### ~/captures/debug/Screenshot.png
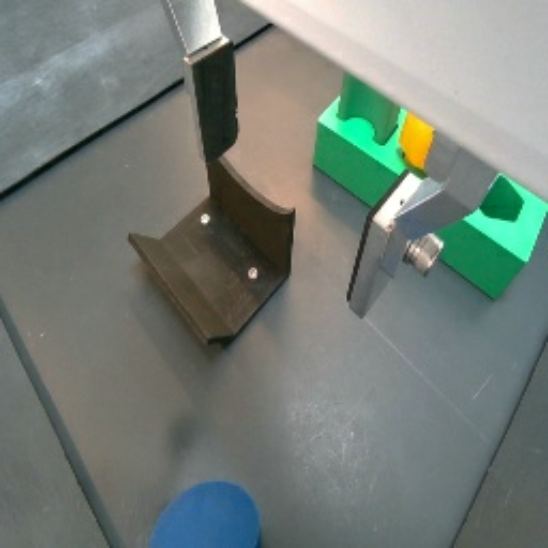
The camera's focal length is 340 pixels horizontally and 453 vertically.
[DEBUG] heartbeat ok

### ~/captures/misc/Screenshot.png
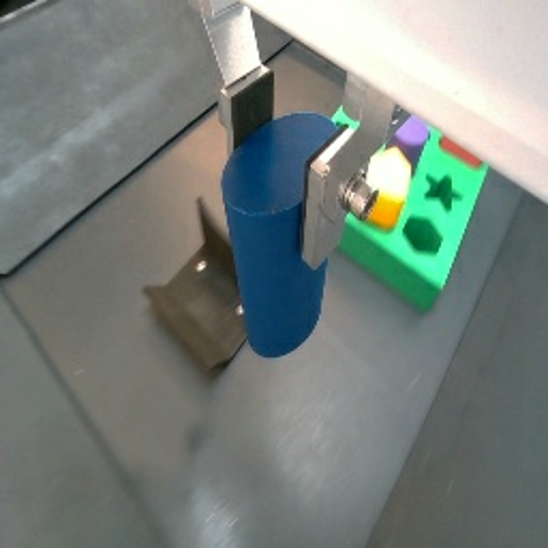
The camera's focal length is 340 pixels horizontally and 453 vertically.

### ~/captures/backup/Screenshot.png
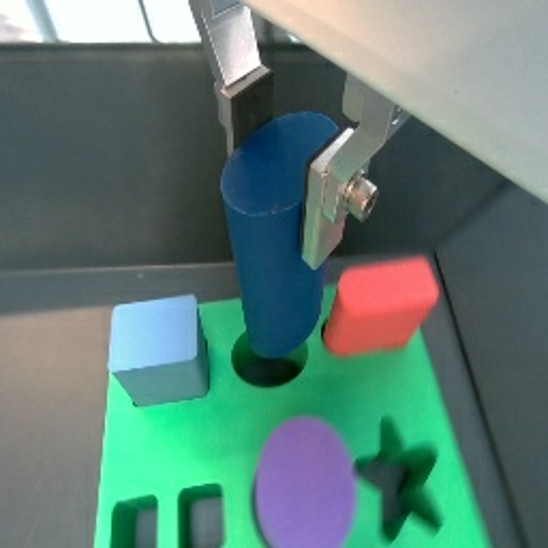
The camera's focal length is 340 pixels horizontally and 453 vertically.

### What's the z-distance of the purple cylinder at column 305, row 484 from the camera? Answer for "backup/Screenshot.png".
16.3 cm

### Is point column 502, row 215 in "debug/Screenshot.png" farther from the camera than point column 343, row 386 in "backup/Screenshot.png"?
Yes

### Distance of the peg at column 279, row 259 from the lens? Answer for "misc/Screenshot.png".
13.8 cm

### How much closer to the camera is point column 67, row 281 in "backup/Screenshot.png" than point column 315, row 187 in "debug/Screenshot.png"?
8.2 cm

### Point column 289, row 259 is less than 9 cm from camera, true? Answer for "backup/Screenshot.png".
No

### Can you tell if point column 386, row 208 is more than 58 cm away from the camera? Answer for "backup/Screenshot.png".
No

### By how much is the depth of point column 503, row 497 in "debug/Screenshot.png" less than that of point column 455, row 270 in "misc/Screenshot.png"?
23.4 cm

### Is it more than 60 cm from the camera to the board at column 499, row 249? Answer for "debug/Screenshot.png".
No

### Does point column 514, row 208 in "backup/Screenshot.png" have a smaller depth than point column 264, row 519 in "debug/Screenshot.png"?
No

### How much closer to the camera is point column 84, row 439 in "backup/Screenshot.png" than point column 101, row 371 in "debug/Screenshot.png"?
3.9 cm

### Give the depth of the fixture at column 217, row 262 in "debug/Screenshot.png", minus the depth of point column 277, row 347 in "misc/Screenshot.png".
15.7 cm

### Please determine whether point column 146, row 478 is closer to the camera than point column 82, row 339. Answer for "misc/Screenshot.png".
Yes

